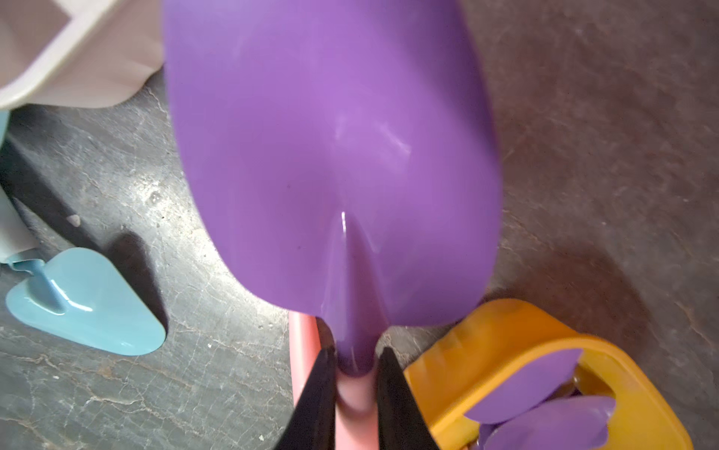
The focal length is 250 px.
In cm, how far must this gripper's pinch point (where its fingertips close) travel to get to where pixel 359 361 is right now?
1.9

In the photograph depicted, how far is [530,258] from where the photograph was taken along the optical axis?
0.197 meters

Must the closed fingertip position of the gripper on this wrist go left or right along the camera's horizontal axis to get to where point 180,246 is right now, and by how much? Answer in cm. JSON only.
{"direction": "left", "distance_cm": 12.8}

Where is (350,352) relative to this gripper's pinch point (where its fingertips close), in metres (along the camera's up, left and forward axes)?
(0.013, 0.002, -0.018)

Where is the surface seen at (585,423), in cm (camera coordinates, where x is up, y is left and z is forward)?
(-14.6, -17.7, 19.4)

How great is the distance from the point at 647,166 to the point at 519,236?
10.1 centimetres

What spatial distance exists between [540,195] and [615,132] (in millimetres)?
63

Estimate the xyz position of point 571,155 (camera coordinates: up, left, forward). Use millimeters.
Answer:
(43, -155, 181)

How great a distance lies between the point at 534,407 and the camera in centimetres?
19.1

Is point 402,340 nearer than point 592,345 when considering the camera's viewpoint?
No

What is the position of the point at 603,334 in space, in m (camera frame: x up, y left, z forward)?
(-0.091, -0.212, 0.214)

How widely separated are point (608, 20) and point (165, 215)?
1.053 feet

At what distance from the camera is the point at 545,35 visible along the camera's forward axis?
6.43 inches

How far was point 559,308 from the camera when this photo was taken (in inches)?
8.16

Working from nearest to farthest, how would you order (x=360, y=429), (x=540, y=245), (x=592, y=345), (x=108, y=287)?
(x=360, y=429), (x=592, y=345), (x=108, y=287), (x=540, y=245)

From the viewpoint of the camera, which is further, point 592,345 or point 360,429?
point 592,345

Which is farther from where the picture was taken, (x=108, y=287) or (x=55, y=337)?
(x=55, y=337)

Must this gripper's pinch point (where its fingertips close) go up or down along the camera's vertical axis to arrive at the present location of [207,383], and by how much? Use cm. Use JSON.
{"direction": "down", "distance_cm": 7.7}

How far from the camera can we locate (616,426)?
19.3 cm

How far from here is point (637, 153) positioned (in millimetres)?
182

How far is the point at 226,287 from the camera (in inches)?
7.58

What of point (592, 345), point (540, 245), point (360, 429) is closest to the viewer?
point (360, 429)

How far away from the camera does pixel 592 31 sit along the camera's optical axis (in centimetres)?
16.4

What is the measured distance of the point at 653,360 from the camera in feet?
0.728

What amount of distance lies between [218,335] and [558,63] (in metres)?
0.306

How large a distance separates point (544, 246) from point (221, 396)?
0.941 ft

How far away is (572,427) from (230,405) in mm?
276
